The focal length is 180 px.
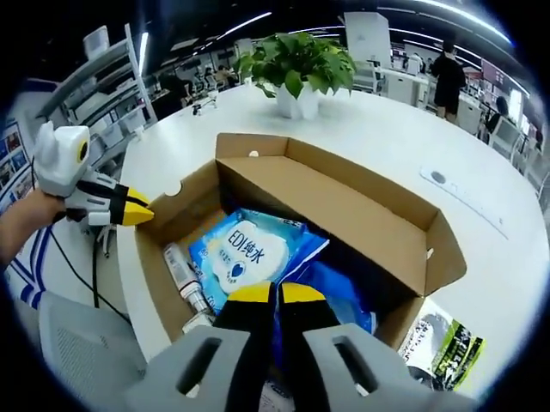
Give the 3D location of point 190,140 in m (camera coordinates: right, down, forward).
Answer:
(-0.317, -0.234, 0.594)

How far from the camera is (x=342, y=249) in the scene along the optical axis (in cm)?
13.4

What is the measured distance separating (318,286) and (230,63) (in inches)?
273.32

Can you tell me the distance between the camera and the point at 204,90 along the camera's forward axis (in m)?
4.400

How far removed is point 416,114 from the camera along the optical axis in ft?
1.696

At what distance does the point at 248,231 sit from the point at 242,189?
0.074m

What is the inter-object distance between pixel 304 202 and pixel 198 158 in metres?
0.401

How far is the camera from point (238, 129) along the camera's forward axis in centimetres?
56.4

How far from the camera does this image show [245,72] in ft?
1.440

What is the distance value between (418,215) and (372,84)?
3102 millimetres

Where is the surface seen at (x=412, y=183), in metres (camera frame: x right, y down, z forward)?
(0.265, -0.038, 0.274)

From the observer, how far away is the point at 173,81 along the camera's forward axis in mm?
3041

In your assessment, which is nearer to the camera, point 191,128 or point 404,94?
point 191,128

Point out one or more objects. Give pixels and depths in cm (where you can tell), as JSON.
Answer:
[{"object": "box walls", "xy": [344, 206], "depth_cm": 19.5}, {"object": "potted plant", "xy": [297, 69], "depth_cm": 38.7}, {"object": "desk", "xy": [412, 145], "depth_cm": 36.1}, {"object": "printed green-and-black packet", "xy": [447, 348]}, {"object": "bottle", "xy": [181, 274], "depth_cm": 19.2}]

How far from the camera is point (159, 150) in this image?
61.3 centimetres

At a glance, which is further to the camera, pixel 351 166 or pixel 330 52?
pixel 330 52

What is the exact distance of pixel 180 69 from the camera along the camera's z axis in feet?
13.487

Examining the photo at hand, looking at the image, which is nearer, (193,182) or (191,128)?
(193,182)
